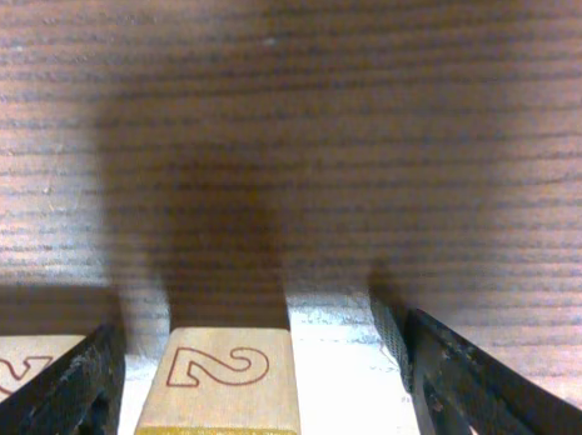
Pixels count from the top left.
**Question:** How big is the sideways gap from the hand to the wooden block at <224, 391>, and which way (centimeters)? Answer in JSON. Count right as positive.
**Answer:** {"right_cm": -0.5}

